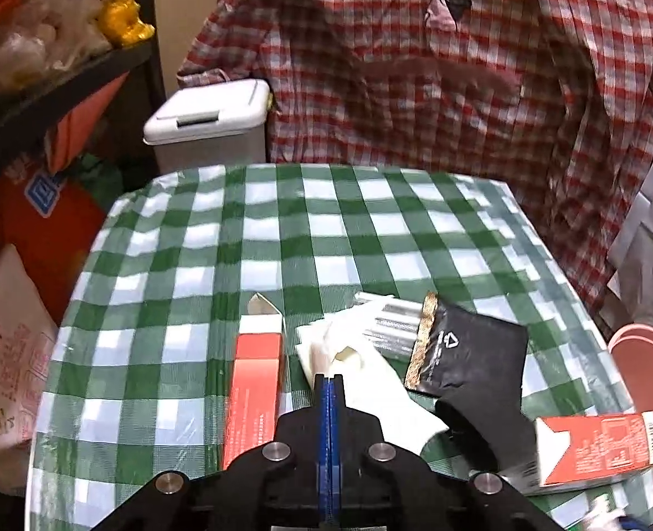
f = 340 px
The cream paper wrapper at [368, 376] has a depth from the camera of 16.7 centimetres.
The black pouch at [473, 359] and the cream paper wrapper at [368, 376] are 8.5 centimetres apart.
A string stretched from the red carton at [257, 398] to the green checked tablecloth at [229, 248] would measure 15.7 centimetres.
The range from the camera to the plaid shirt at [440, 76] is 52.2 centimetres.
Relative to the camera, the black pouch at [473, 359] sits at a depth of 20.4 centimetres.
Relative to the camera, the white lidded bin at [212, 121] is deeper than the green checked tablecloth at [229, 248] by 16.2 centimetres.
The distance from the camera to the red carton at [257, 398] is 16.0 centimetres.
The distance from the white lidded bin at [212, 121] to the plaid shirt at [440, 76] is 39.4 centimetres.
